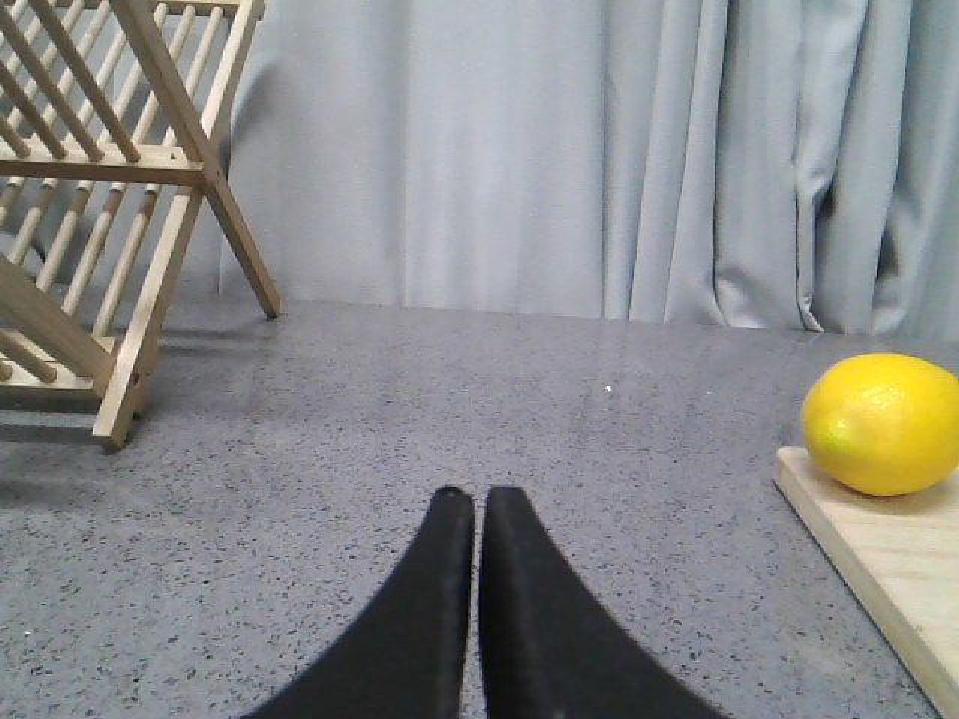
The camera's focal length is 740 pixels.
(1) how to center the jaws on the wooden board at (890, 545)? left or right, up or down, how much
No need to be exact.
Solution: Right 173 mm, down 121 mm.
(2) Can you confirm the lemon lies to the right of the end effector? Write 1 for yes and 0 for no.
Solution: 1
